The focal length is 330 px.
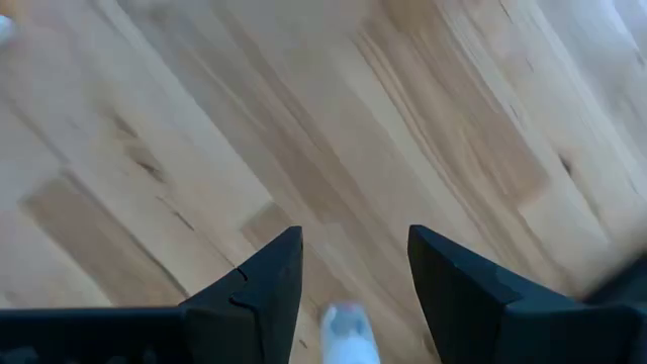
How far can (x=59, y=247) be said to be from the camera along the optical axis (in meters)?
0.22

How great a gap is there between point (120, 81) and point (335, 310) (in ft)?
0.69

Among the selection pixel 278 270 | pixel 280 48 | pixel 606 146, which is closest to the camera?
pixel 278 270

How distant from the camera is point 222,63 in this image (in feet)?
0.69

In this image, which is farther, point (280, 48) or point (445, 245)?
point (280, 48)

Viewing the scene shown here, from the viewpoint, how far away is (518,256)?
0.790 ft

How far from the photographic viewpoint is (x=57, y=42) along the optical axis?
0.667ft

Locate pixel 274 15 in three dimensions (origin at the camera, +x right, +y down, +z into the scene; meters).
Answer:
(-0.036, -0.107, 0.210)

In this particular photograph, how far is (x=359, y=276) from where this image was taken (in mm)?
234

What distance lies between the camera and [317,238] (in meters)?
0.23

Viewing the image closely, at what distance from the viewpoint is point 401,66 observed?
0.718ft

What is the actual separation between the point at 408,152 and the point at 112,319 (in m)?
0.21

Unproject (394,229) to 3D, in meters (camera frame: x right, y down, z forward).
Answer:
(0.045, 0.033, 0.232)

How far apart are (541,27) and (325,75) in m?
0.15

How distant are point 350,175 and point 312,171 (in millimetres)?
26

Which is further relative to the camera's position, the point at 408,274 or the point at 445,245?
the point at 408,274

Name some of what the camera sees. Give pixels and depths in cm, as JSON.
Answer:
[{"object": "white-capped bottle", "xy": [344, 334], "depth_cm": 19.8}]

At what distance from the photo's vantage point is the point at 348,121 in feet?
0.72
